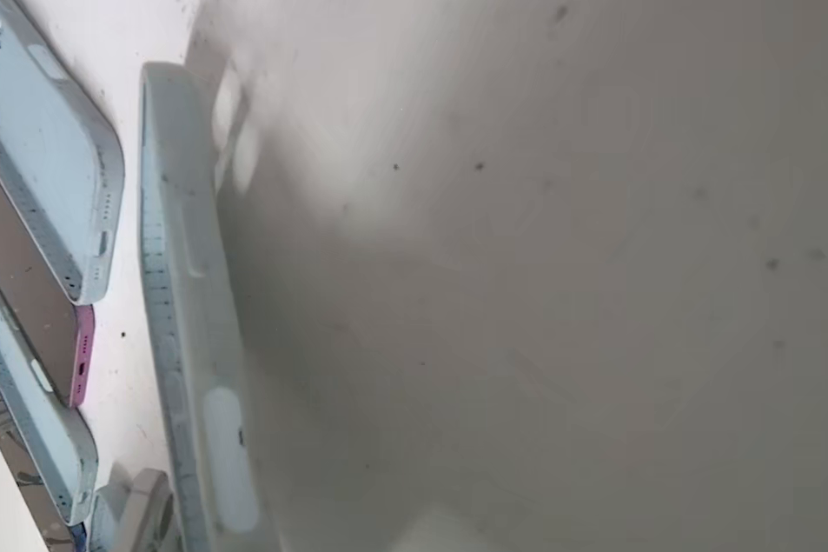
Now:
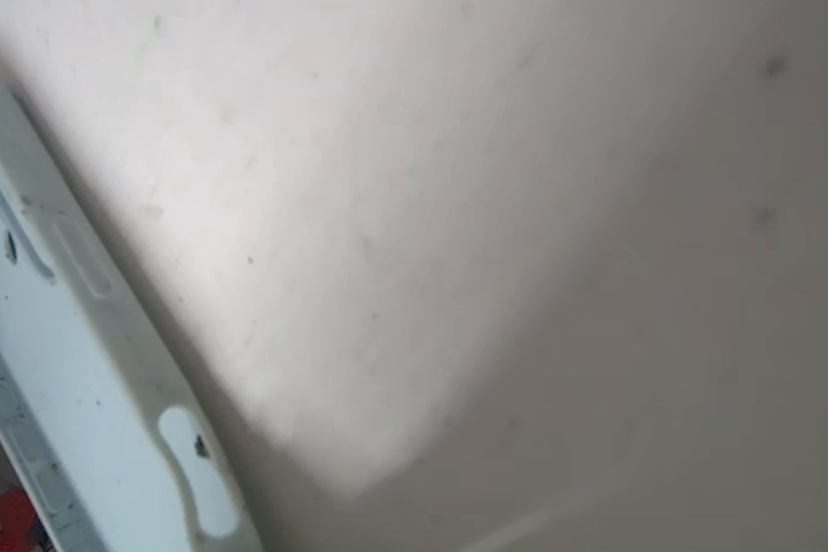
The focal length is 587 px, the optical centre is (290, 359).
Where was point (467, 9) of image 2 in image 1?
[578, 217]
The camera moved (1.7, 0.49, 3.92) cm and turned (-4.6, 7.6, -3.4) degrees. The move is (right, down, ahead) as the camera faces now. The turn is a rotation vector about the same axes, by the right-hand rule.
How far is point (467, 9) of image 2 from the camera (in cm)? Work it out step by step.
In image 1: (578, 217)
Lens distortion: small, but non-square pixels can throw off triangulation
Depth by eye ≈ 5.5 cm
